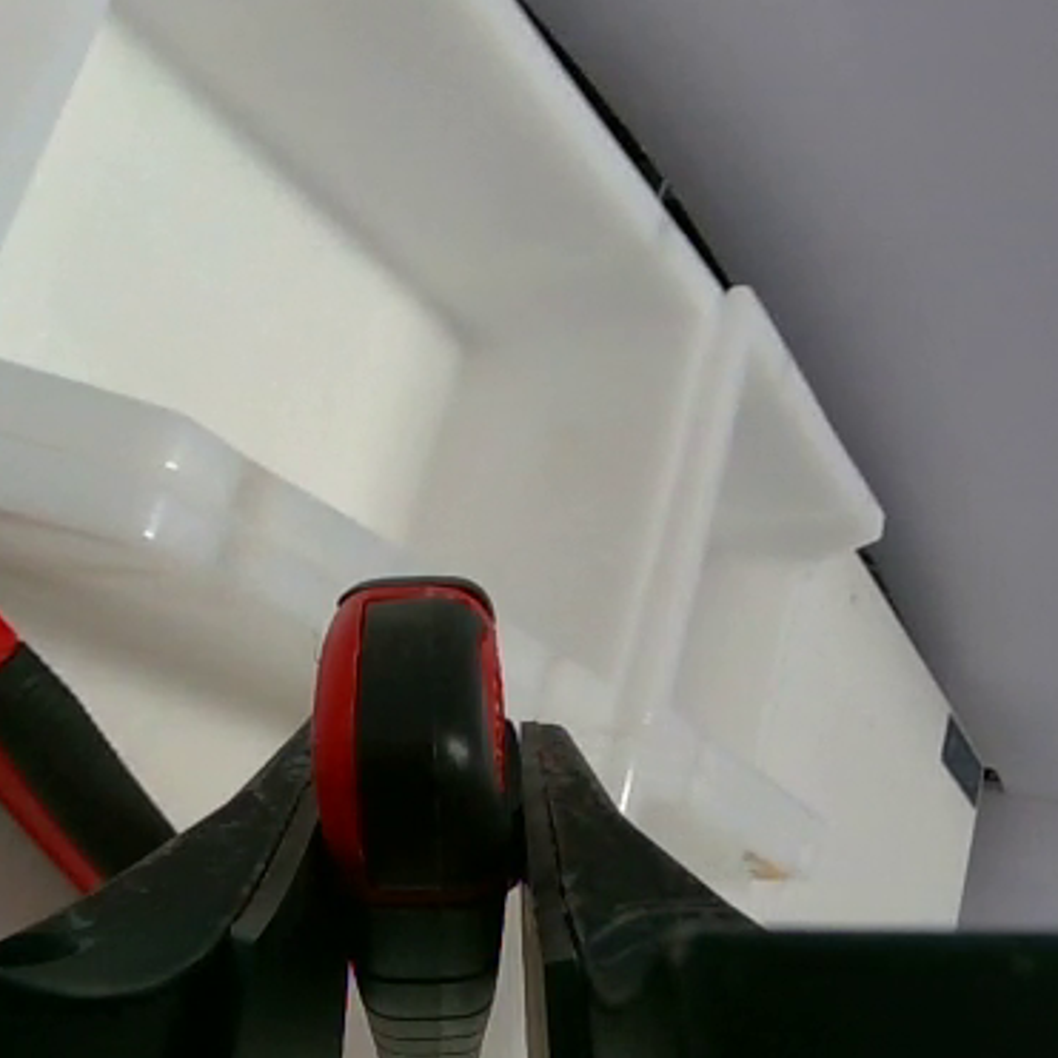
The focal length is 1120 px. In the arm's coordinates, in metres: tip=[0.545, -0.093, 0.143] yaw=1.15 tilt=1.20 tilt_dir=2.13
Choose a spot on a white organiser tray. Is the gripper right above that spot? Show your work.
White organiser tray: pixel (223, 280)
Spot straight below the gripper: (74, 715)
Error right in the image ≈ 0.057 m
Error up in the image ≈ 0.096 m
Image right, in the arm's axes = (cos(yaw), sin(yaw)) = (cos(1.15), sin(1.15)) = (0.408, 0.913)
Image up, in the arm's axes = (-sin(yaw), cos(yaw)) = (-0.913, 0.408)
Move = error right × image right + error up × image up = 0.057 × (0.408, 0.913) + 0.096 × (-0.913, 0.408) = (-0.064, 0.091) m
Target = tip + move = (0.545, -0.093) + (-0.064, 0.091) = (0.481, -0.002) m
Distance to move = √((-0.064)² + 0.091²) = 0.111 m
Lined up (within 0.02 m)? 0.111 ≥ 0.02, so no
